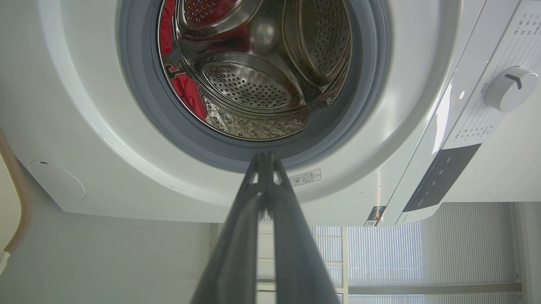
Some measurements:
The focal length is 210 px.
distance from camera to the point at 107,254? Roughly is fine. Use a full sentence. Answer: The distance from the camera to the point at 107,254 is 0.61 meters.
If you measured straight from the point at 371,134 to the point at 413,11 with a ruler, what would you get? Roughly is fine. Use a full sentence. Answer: The distance of the point at 371,134 from the point at 413,11 is about 0.16 meters.
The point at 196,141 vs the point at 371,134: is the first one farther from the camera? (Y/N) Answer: Y
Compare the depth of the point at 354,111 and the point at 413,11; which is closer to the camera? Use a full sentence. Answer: In the depth comparison of the point at 354,111 and the point at 413,11, the closer one is the point at 413,11.
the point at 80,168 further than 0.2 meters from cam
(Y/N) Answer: Y
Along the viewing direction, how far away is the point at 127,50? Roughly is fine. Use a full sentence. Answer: The estimated depth of the point at 127,50 from the camera is 0.26 meters.
